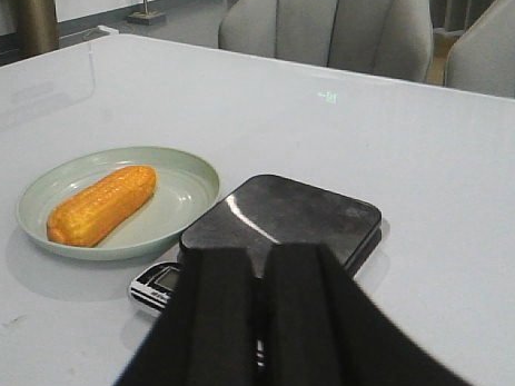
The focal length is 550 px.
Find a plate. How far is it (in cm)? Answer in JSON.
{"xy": [188, 182], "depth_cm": 58.8}
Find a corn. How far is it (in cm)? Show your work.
Position in the image: (89, 214)
Endpoints: (88, 187), (118, 224)
Span in the image = sqrt((118 - 88)^2 + (224 - 187)^2) = 48 px
Physical span ≈ 4.5 cm
Depth = focal length * physical span / span in the image = 550 * 4.5 / 48 = 51.6 cm
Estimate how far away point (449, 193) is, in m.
0.580
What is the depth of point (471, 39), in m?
1.026
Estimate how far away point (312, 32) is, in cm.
126.2
